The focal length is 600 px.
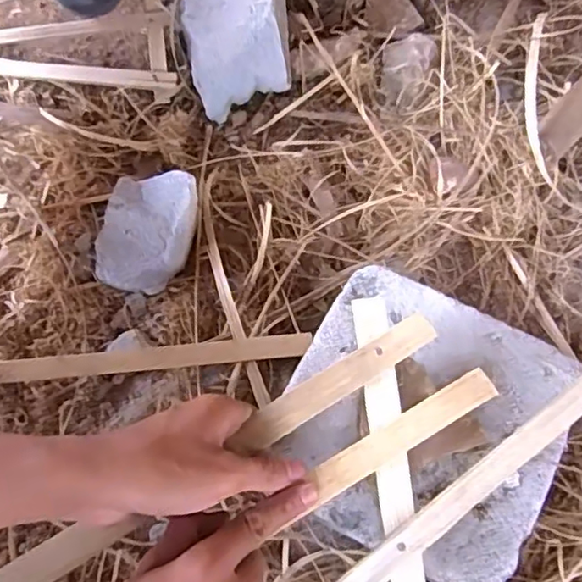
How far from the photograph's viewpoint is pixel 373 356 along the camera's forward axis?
0.411 metres

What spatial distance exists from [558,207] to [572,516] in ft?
0.998

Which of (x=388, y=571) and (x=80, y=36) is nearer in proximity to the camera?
(x=388, y=571)

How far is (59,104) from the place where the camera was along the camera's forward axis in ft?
2.071

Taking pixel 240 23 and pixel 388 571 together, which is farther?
pixel 240 23

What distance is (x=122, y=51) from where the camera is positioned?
67.7cm

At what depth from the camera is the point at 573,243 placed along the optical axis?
58.6cm

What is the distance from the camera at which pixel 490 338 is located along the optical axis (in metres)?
0.461

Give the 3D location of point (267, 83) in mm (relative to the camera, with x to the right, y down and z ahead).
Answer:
(-24, -218, 626)

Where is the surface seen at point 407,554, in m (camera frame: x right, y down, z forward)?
(0.073, 0.165, 0.373)

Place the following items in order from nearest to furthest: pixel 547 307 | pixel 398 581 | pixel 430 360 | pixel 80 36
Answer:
pixel 398 581, pixel 430 360, pixel 547 307, pixel 80 36

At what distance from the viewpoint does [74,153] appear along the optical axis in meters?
0.585

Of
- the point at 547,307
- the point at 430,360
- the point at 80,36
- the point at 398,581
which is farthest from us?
the point at 80,36

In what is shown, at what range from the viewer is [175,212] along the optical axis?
1.689 ft

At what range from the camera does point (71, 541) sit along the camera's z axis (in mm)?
387

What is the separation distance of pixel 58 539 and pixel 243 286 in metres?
0.247

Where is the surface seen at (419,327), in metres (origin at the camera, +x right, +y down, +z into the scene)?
(0.091, 0.025, 0.418)

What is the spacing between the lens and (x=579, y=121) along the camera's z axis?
551 millimetres

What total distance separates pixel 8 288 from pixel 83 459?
28.4 cm

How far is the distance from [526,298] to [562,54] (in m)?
0.302

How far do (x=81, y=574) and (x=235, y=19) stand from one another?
0.513 metres

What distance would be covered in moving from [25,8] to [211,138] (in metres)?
0.283
